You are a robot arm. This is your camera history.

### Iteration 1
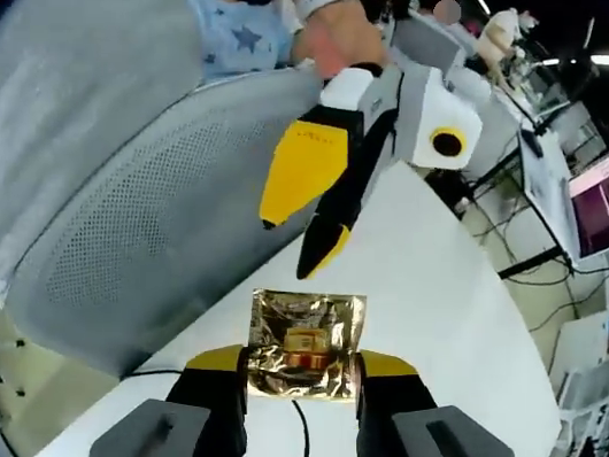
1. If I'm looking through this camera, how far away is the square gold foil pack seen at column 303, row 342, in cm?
11.8

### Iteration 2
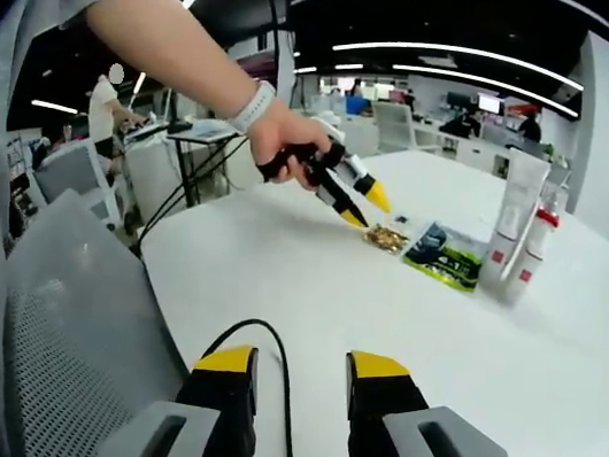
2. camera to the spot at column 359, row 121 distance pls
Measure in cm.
254.8
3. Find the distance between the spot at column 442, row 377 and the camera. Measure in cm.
16.8
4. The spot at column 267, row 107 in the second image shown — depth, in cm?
25.3

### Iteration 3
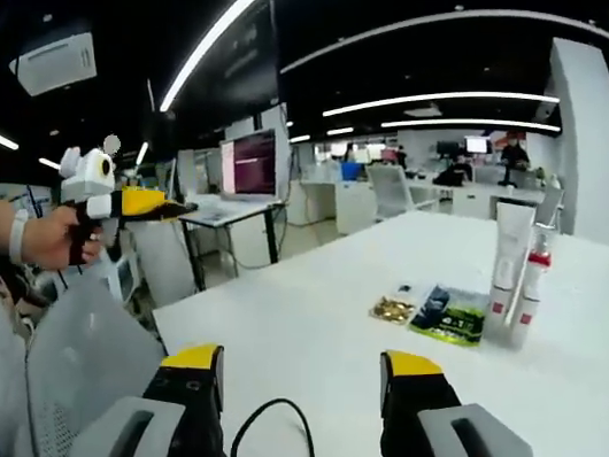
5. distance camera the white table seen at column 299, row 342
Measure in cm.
32.1
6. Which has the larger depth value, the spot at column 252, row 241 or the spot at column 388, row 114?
spot at column 388, row 114
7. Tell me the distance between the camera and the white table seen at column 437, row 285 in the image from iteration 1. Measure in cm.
31.8
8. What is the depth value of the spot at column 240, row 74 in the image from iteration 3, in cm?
64.2
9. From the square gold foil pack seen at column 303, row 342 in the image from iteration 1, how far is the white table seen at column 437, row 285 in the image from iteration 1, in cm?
28.3
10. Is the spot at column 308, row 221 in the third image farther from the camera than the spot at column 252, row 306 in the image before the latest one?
Yes.
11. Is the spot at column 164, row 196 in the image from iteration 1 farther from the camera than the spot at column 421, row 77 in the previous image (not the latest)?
No.
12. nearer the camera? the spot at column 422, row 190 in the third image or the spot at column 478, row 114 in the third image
spot at column 422, row 190 in the third image
